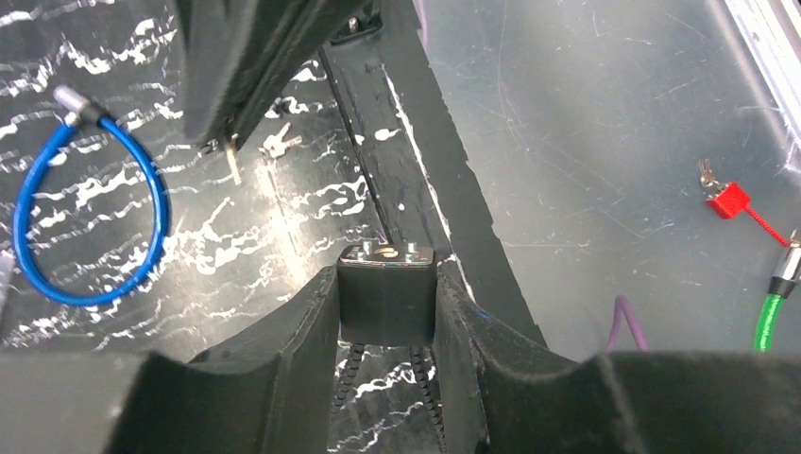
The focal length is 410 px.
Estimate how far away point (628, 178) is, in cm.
48.4
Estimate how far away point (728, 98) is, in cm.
49.9
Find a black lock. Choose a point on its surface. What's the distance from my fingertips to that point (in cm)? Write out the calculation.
Where the fingertips would meet: at (386, 279), depth ≈ 14.9 cm
Black lock: at (384, 273), depth ≈ 13.0 cm
Forward = object depth − fingertip depth = 13.0 − 14.9 = -1.9 cm
Right of the fingertips ≈ 0.0 cm
Down from the fingertips ≈ -0.4 cm
Distance = √(forward² + right² + down²) = √((-1.9)² + 0.0² + (-0.4)²) = 1.9 cm
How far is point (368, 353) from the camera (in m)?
0.455
